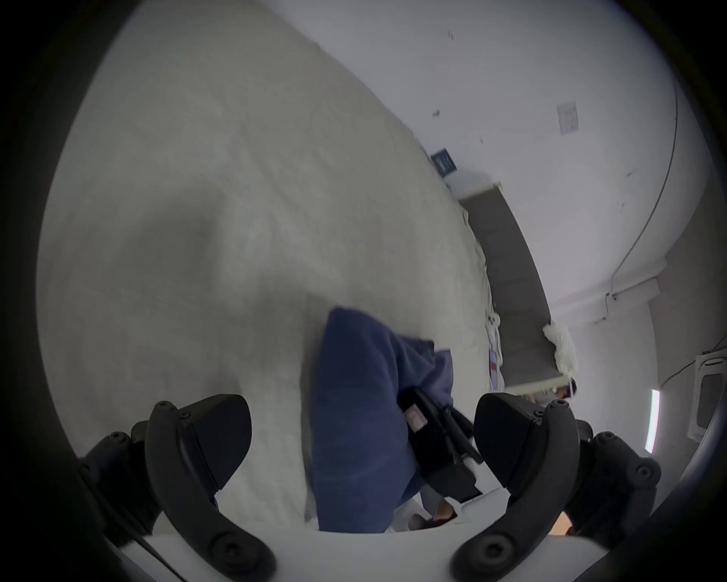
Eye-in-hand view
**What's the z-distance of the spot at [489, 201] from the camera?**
1070 mm

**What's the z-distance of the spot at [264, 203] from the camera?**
135 mm

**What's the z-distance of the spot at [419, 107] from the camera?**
748 mm

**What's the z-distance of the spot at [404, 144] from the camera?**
573 mm

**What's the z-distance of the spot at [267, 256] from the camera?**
130 mm

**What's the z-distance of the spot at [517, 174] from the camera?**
1044 mm

